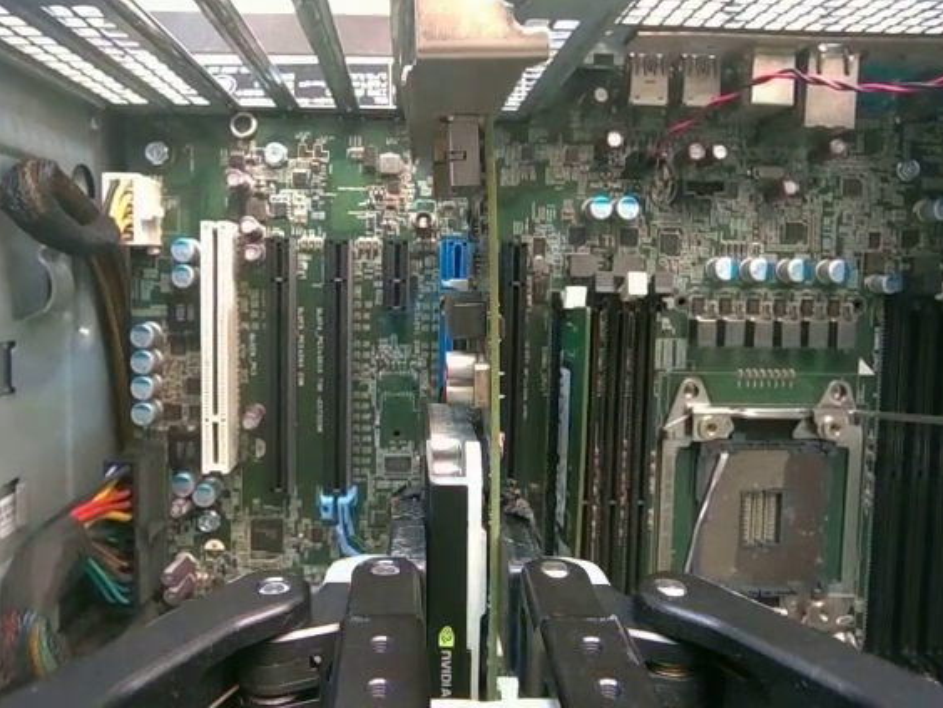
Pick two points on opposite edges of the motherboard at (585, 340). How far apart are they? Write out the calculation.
True size ≈ 27.5 cm
Edge pixels: (134, 309), (882, 361)
Apparent size = √((882 - 134)² + (361 - 309)²) = 750 px
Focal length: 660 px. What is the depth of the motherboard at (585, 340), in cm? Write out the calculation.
Depth = focal length · true size / apparent size = 660 · 27.5 / 750 = 24.2 cm
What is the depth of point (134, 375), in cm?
23.1
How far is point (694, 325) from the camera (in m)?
0.236
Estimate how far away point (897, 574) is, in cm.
24.6
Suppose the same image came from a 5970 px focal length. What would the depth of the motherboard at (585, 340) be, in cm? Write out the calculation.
Depth = focal length · true size / apparent size = 5970 · 27.5 / 750 = 218.9 cm
